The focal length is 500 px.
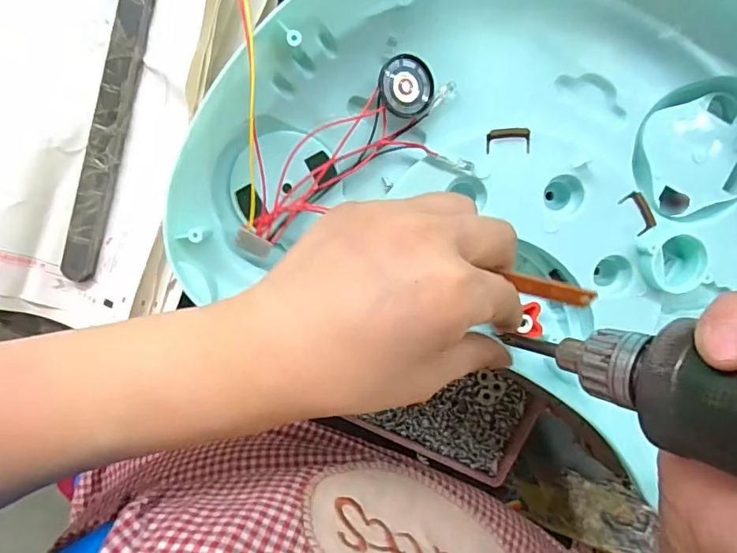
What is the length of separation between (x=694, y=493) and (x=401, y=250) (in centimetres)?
12.2

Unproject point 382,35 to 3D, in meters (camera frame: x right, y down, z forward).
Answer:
(0.006, -0.112, 0.235)

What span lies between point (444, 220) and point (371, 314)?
0.043m

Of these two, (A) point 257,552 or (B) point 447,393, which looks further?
(B) point 447,393

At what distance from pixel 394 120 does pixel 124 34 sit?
14.5 cm

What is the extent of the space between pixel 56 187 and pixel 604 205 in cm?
28.8

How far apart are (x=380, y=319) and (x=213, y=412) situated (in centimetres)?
6.3

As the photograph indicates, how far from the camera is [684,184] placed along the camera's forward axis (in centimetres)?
26.0

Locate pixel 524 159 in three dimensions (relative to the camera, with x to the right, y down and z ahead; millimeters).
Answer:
(77, -58, 249)

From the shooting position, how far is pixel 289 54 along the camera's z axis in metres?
0.223

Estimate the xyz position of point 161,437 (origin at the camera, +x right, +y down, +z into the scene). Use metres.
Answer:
(-0.068, 0.053, 0.164)

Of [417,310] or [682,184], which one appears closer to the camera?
[417,310]

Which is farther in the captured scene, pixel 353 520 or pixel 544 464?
pixel 544 464

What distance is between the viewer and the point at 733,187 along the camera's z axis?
0.870 ft

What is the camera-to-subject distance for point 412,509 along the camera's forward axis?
0.224 meters

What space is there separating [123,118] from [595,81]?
241mm

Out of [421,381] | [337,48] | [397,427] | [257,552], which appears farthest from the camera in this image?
[397,427]

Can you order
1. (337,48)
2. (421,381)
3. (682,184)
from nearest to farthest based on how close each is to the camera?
1. (421,381)
2. (337,48)
3. (682,184)

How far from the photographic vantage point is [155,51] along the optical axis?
263mm

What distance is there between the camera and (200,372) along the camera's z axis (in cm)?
16.7

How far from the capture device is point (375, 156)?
0.806 feet

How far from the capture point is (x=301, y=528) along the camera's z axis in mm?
176

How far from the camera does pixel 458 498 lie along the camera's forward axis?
24.4cm
